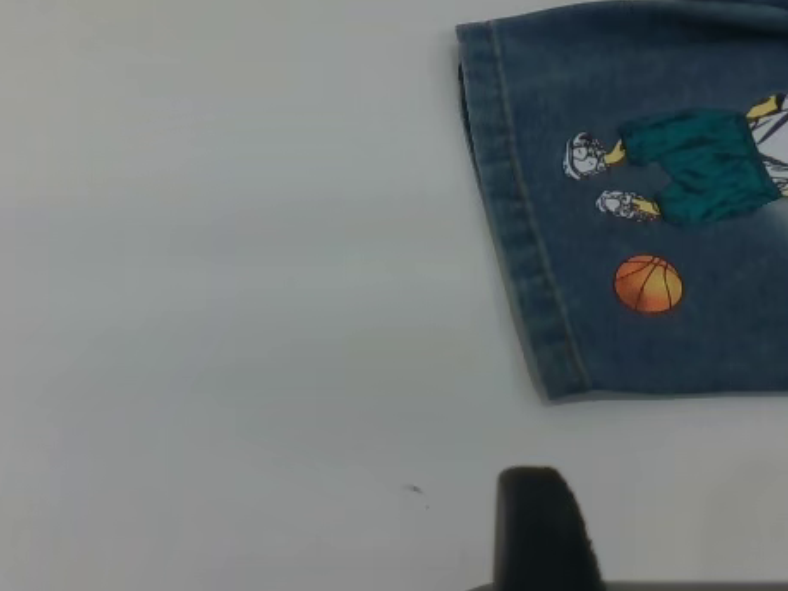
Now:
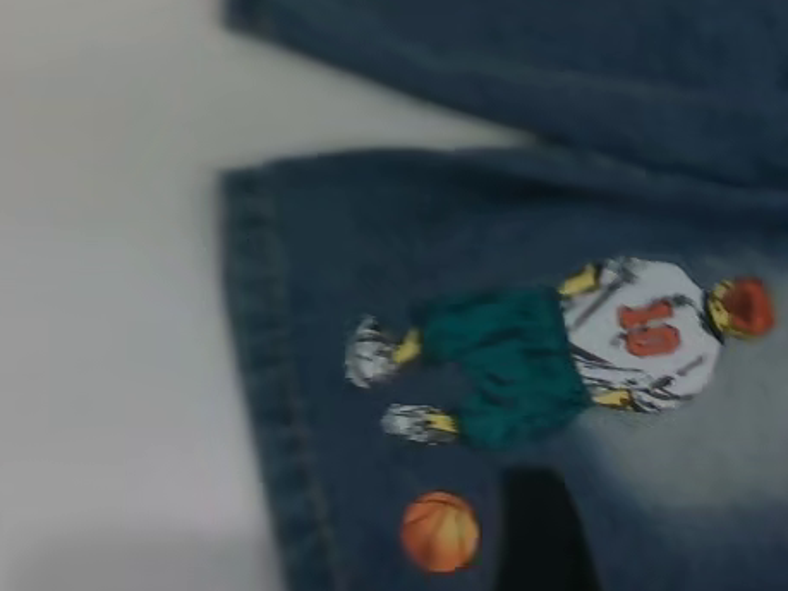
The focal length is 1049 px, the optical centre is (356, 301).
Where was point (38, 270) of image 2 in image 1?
[346, 89]
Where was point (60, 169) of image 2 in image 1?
[363, 24]
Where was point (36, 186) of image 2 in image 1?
[345, 35]
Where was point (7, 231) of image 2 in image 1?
[323, 64]
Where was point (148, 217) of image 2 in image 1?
[430, 52]
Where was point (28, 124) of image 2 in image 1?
out of view
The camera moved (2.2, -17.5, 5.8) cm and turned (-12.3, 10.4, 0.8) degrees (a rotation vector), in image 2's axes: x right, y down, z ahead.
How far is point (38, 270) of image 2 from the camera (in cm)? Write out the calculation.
Same point in image 1: (346, 89)
Lens distortion: small
With the camera's turn undone = (346, 89) rotated by (12.3, -10.4, -0.8) degrees = (140, -166)
Shift in y = -166 − 270 = -436 px
Pixels from centre = -166 − 301 = -467 px
Depth = (focal length × move down − pixels from centre × move ahead) ÷ shift = (1049 × (-17.5) − (-467) × 5.8) ÷ (-436) = (-18357.5 − (-2708.6)) ÷ (-436) = -15648.9 ÷ (-436) = 35.9 cm
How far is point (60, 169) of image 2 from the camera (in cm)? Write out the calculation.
Same point in image 1: (363, 24)
Lens distortion: small
With the camera's turn undone = (363, 24) rotated by (12.3, -10.4, -0.8) degrees = (156, -242)
Shift in y = -242 − 169 = -411 px
Pixels from centre = -242 − 301 = -543 px
Depth = (focal length × move down − pixels from centre × move ahead) ÷ shift = (1049 × (-17.5) − (-543) × 5.8) ÷ (-411) = (-18357.5 − (-3149.4)) ÷ (-411) = -15208.1 ÷ (-411) = 37.0 cm
